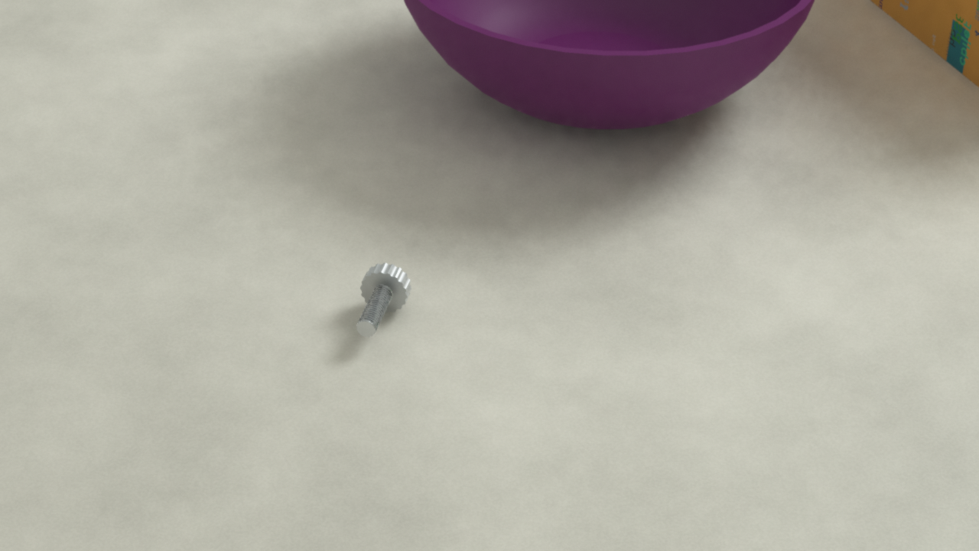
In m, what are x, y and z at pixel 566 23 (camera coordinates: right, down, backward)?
(0.028, -0.092, -0.770)

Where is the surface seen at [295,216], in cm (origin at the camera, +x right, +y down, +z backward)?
(-6.1, -1.9, -66.9)

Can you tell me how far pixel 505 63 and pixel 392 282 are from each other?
0.302ft

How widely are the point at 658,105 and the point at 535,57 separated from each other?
0.046 m

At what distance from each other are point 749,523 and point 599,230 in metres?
0.142

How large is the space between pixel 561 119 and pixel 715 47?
6.1 centimetres

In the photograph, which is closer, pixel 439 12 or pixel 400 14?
pixel 439 12

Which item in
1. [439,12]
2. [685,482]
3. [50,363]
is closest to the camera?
[685,482]

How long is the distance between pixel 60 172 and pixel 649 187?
0.192 metres

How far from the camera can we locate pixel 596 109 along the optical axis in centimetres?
68.0

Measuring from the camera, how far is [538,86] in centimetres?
67.4

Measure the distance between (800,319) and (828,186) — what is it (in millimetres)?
77

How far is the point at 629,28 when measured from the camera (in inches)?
30.23

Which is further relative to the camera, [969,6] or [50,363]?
[969,6]

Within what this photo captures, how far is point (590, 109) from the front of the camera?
26.78 inches

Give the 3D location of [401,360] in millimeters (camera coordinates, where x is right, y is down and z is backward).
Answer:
(-25, 25, -608)

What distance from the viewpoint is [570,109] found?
2.238ft

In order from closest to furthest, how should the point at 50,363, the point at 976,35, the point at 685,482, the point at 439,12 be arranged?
the point at 685,482
the point at 50,363
the point at 439,12
the point at 976,35

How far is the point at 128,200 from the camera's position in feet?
2.217

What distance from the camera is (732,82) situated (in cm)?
68.4

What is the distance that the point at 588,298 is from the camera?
63.5 cm

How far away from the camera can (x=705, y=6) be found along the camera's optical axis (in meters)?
0.763
